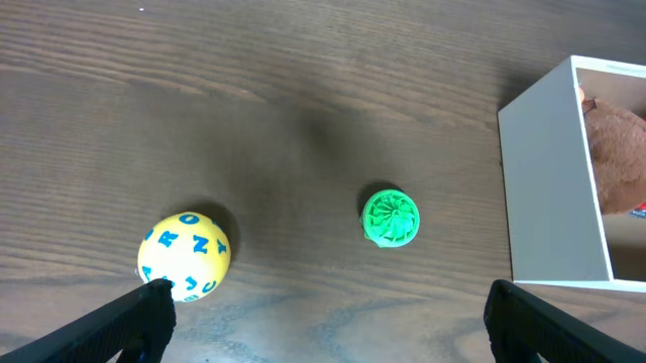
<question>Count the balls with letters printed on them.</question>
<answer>One</answer>
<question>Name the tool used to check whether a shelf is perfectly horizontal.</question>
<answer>A spirit level</answer>
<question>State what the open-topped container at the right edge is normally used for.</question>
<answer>Storing or holding things</answer>
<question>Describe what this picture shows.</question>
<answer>A gripper's two dark fingers are over a wooden surface with a yellow ball covered in blue letters, a small round green object, and a pale open box holding something brown and fuzzy.</answer>
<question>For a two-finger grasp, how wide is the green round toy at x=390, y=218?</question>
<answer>The green round toy at x=390, y=218: about 53 mm.</answer>
